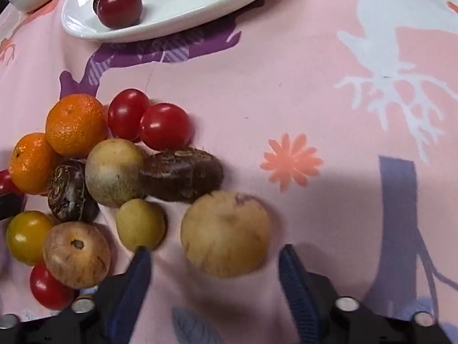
Would shifting the yellow-green tomato @ (141, 219) to the left, in the camera's view, reduce its clearance from the big tan round fruit @ (226, 227)?
1) yes
2) no
Answer: 2) no
Would the NumPy slice img[:, :img.shape[1] // 2] include the yellow-green tomato @ (141, 219)?
1) no
2) yes
Answer: 2) yes
